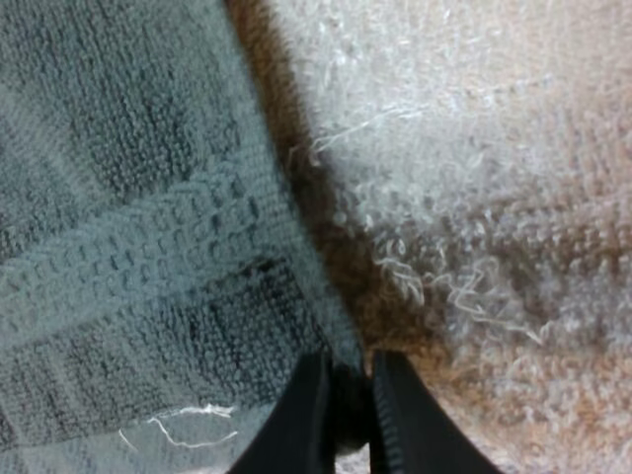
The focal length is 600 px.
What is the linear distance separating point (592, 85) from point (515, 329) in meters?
0.050

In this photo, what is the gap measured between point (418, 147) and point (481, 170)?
0.013m

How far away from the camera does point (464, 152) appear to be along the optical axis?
0.388 feet

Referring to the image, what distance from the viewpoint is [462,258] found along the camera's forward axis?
125 millimetres

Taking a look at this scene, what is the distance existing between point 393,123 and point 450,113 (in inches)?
0.46

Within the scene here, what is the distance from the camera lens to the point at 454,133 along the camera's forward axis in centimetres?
11.8

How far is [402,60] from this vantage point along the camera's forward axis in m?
0.118

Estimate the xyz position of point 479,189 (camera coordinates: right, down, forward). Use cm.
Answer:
(3.1, -1.1, 11.9)

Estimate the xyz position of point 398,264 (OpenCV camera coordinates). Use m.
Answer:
(0.016, 0.004, 0.131)

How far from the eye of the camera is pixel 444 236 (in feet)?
0.410

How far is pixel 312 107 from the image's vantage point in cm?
12.8

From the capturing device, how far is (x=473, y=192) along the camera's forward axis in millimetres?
120

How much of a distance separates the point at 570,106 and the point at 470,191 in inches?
0.92

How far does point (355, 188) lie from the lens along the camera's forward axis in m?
0.129

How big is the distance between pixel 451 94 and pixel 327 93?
2.6 cm

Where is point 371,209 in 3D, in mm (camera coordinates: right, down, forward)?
(11, -8, 129)

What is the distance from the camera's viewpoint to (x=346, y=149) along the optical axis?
12.8 cm

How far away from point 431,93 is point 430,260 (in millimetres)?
35
